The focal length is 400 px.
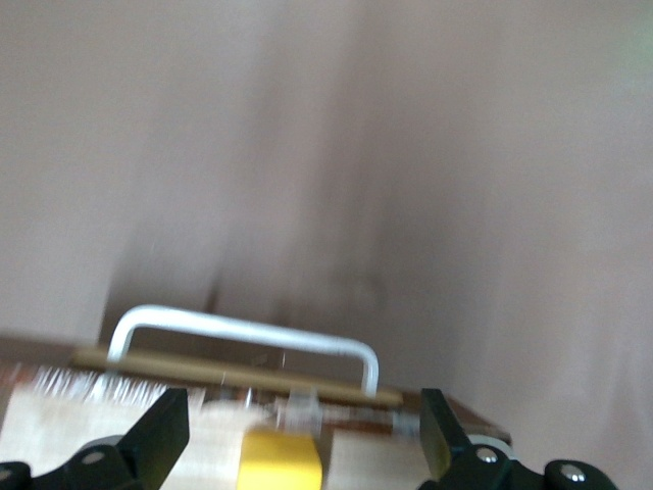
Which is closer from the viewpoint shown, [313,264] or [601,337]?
[313,264]

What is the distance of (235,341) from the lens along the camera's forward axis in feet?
1.275

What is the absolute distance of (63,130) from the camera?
14.39 inches

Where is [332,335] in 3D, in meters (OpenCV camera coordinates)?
(0.002, 0.088, 0.406)

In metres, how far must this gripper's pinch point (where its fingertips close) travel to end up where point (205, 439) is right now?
0.127

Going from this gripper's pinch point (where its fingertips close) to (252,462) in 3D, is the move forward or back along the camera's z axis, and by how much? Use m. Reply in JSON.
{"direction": "forward", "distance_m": 0.075}

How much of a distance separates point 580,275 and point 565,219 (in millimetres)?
67

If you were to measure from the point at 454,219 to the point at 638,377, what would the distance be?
30.0 cm

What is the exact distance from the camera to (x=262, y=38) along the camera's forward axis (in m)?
0.397

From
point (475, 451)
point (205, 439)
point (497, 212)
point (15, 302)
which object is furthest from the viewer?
point (497, 212)

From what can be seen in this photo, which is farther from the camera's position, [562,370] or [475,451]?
[562,370]

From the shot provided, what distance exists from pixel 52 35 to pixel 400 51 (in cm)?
33.8

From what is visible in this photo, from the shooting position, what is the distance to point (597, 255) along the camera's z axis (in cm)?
46.2

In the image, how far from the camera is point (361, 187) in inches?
16.24

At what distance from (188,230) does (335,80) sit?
21.4 centimetres

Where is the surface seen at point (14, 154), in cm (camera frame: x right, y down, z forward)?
(-28.9, -8.7, 36.0)

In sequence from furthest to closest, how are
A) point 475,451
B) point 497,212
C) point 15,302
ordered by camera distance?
point 497,212
point 15,302
point 475,451

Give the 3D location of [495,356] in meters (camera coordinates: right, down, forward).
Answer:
(0.184, 0.119, 0.438)

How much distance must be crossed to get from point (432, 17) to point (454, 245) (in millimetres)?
250

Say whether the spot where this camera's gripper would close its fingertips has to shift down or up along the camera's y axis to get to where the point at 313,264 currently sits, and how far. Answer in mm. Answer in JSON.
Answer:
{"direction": "up", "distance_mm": 47}

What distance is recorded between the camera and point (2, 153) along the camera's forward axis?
0.358 meters

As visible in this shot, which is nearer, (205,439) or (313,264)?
(205,439)

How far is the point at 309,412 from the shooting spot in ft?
0.832

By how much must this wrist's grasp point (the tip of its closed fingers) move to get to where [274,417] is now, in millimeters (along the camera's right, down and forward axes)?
(-25, 46, 90)

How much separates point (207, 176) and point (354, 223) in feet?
0.504

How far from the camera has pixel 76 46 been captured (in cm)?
36.7

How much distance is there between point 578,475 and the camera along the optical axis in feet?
0.303
